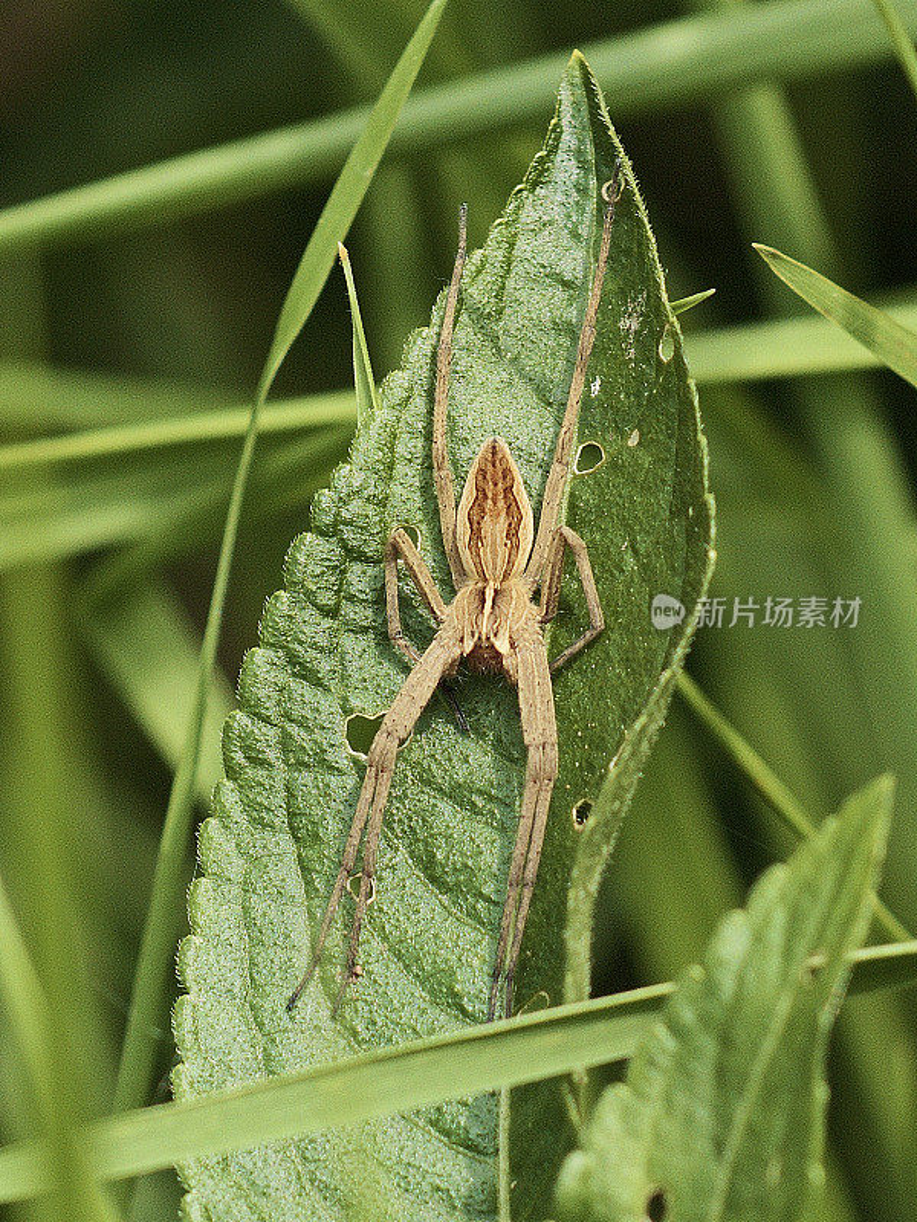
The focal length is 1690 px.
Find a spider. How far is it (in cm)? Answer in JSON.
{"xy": [483, 627], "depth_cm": 9.4}
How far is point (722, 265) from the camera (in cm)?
12.5
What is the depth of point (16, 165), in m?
0.134
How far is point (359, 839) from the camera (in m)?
0.086
